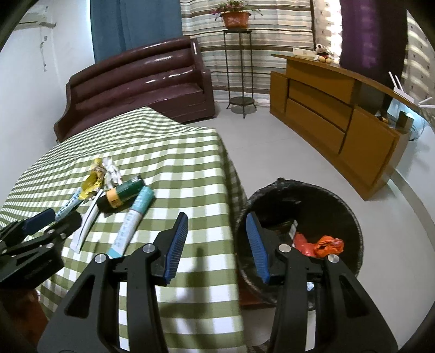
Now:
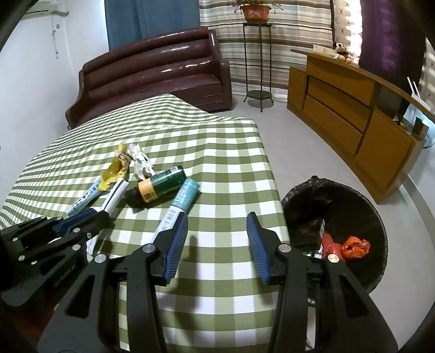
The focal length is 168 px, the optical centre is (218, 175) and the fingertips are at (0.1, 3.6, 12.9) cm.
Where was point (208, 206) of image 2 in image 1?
[161, 209]
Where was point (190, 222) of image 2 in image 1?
[144, 223]
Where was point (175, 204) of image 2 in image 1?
[133, 208]
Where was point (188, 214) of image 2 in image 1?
[144, 217]
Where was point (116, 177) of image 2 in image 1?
[93, 187]
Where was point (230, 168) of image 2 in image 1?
[184, 176]
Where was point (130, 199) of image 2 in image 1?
[101, 206]
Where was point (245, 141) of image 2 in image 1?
[203, 150]
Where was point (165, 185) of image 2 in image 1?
[127, 192]
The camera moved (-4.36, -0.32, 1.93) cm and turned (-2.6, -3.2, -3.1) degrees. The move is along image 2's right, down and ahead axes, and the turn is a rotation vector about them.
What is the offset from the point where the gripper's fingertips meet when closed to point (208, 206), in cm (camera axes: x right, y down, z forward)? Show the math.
Match in image 1: (161, 209)
Lens distortion: too large to triangulate
Depth ≈ 15.5 cm
Right of the camera = (x − centre x) × depth ÷ focal length = (208 − 218) × 15.5 ÷ 168 = -0.9 cm
Down from the camera = (y − centre y) × depth ÷ focal length = (206 − 175) × 15.5 ÷ 168 = 2.9 cm
From the fingertips = (right, down, depth) − fingertips = (-0.9, 2.9, 15.5) − (0.1, 3.6, 12.9) = (-1.0, -0.7, 2.6) cm
Between the fingers? no
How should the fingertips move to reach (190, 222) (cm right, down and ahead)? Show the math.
Match in image 1: (144, 223)
Lens distortion: too large to triangulate
Depth ≈ 14.3 cm
Right of the camera ≈ -2.5 cm
Down from the camera ≈ 4.1 cm
From the fingertips = (right, down, depth) − fingertips = (-2.5, 4.1, 14.3) − (0.1, 3.6, 12.9) = (-2.6, 0.5, 1.4) cm
Between the fingers? maybe
